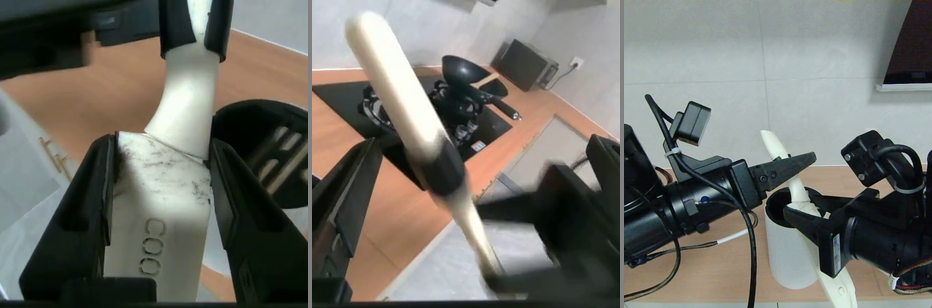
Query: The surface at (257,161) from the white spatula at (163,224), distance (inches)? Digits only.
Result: 7.8
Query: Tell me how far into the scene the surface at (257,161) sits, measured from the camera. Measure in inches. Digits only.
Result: 11.2
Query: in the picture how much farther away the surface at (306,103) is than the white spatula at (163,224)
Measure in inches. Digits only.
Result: 19.7
